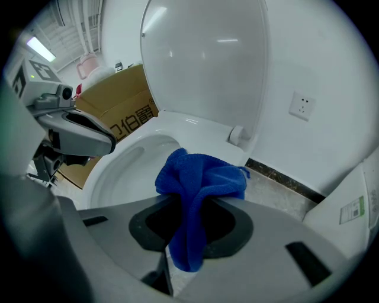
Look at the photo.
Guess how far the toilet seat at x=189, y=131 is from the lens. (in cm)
21.2 cm
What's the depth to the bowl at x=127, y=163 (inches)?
12.2 in
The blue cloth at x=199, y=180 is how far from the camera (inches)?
4.0 in
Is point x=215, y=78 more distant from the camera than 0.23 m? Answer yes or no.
no
